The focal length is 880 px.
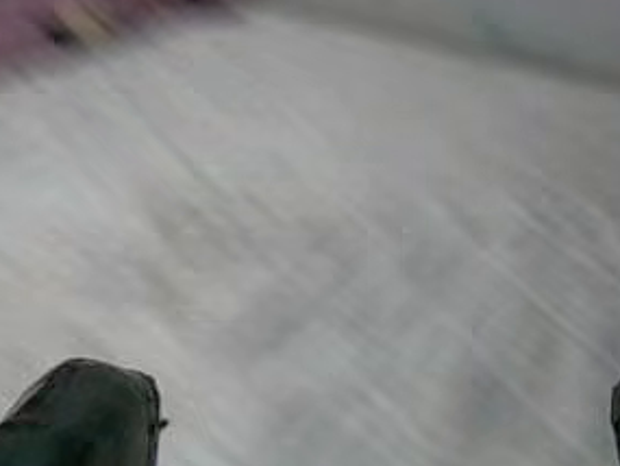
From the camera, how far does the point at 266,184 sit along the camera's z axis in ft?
2.72

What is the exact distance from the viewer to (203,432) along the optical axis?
1.595 feet

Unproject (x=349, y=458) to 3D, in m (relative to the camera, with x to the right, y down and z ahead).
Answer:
(0.022, 0.125, 0.482)

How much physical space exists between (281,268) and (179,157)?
0.23 meters

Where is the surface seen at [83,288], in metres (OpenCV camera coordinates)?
(-0.155, 0.039, 0.615)

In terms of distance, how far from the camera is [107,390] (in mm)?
89

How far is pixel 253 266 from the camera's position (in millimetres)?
678

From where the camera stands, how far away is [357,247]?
2.408 ft

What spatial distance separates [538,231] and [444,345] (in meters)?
0.25

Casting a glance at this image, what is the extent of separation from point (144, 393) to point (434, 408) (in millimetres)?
461

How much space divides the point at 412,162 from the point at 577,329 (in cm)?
32.7

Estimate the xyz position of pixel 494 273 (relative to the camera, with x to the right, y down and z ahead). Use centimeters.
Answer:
(15.1, 3.4, 72.2)

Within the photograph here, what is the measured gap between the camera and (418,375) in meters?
0.57

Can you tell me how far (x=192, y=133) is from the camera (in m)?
0.92

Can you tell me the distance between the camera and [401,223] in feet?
2.58

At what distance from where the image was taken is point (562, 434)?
0.53 meters

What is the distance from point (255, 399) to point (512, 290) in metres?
0.27
